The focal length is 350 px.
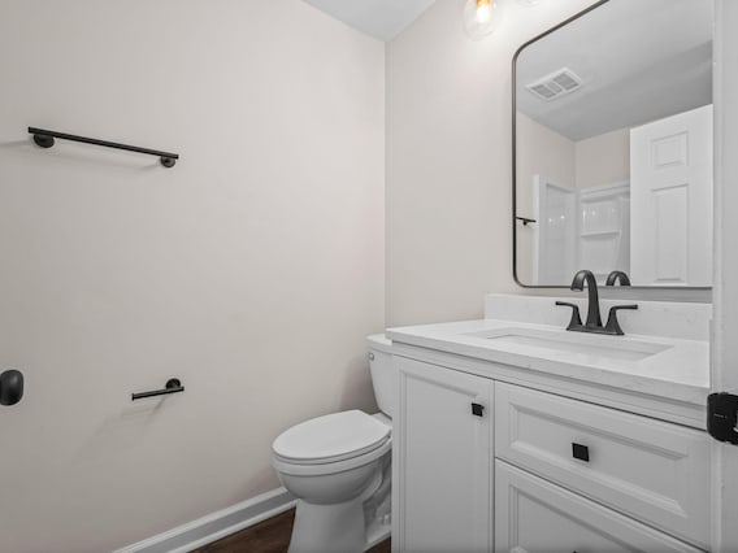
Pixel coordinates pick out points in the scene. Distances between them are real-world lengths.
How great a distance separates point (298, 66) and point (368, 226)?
0.84 meters

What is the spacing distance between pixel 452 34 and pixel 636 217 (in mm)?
1170

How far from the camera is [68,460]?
1186 millimetres

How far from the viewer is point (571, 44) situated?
1.23 metres

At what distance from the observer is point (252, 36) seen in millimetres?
1573

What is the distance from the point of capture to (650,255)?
1.05 meters

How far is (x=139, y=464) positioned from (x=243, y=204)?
1.07m

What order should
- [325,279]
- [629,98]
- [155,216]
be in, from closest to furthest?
[629,98] < [155,216] < [325,279]

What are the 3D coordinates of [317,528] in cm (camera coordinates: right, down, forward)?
(-18, 91, 128)

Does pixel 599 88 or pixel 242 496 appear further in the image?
pixel 242 496

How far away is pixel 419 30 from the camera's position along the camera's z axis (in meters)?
1.81

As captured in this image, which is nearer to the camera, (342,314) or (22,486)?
(22,486)

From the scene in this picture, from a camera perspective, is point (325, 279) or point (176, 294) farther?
point (325, 279)

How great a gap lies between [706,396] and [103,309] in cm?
160

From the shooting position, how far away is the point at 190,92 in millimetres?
1418

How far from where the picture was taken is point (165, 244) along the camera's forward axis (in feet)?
4.48

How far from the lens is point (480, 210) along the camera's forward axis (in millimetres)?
1525

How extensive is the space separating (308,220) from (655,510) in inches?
60.4

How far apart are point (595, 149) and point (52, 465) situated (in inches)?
81.1

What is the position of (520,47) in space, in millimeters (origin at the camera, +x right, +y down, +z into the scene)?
(582, -881, 1358)

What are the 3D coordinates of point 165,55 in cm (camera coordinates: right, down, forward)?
(-78, -85, 137)

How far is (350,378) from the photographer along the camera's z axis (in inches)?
73.7

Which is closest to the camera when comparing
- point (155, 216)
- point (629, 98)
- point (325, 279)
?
point (629, 98)
